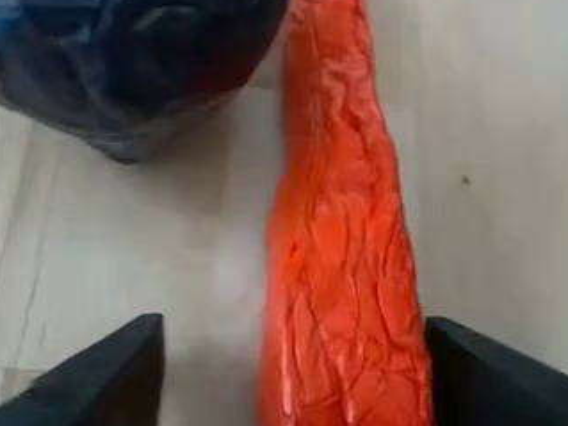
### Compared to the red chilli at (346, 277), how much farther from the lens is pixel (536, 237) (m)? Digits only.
0.034

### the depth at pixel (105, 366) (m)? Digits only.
0.079

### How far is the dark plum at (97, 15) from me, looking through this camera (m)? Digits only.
0.077

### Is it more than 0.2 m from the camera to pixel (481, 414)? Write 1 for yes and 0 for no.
0

